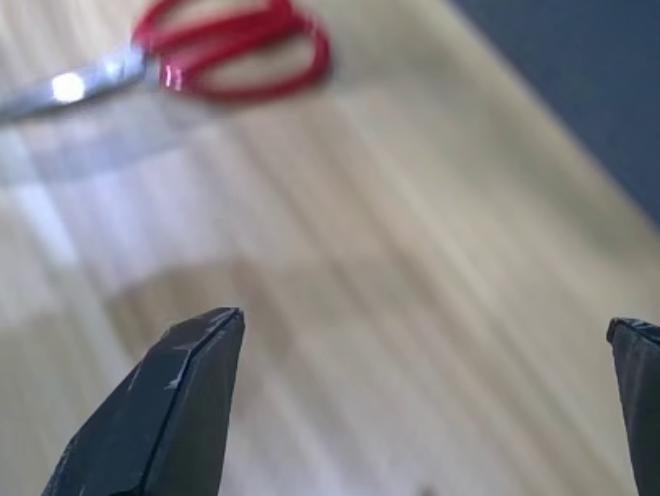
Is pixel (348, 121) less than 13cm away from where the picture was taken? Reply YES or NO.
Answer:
NO.
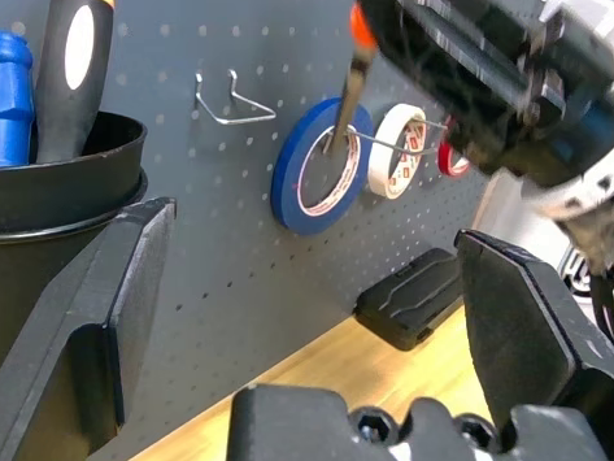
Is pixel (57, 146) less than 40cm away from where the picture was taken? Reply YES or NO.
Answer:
YES.
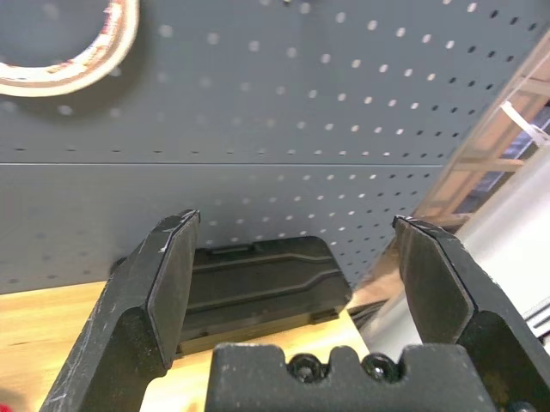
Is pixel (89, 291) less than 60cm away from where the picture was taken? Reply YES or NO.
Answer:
YES.
